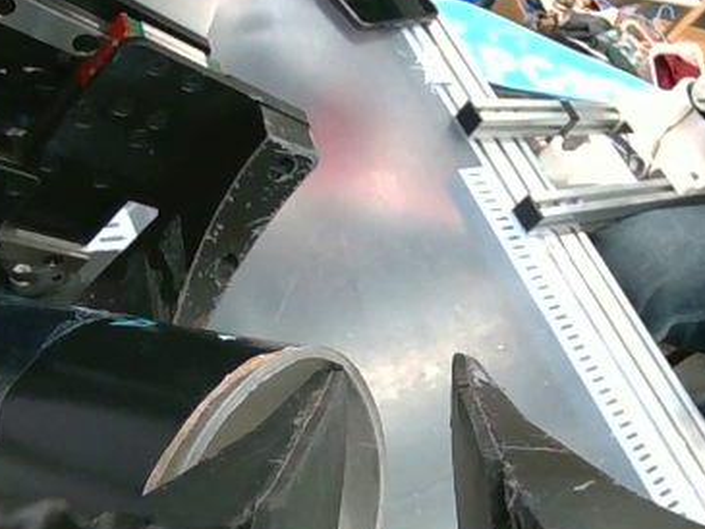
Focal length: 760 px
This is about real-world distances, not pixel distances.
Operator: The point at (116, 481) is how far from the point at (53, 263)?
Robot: ~14.4 cm
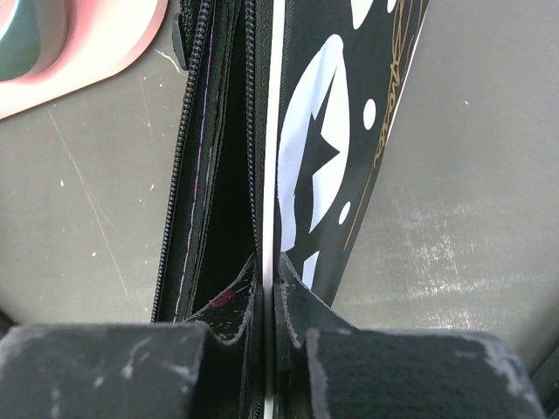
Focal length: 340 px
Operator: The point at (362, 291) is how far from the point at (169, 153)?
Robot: ~23.1 cm
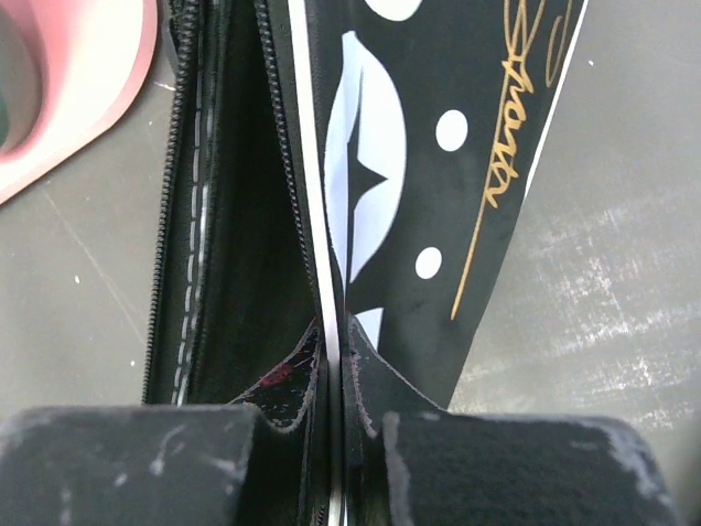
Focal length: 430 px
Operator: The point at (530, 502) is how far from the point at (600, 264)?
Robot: ~26.0 cm
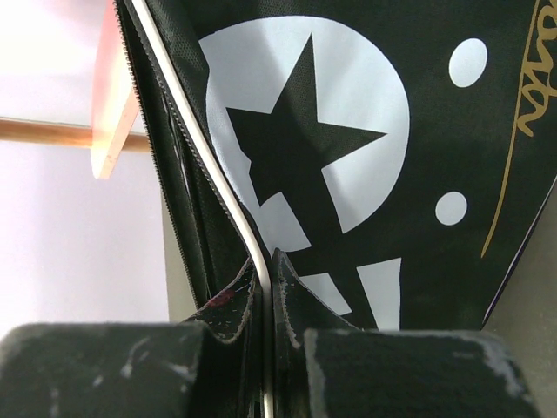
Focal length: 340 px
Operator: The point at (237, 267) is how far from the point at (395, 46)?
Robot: ~12.9 cm
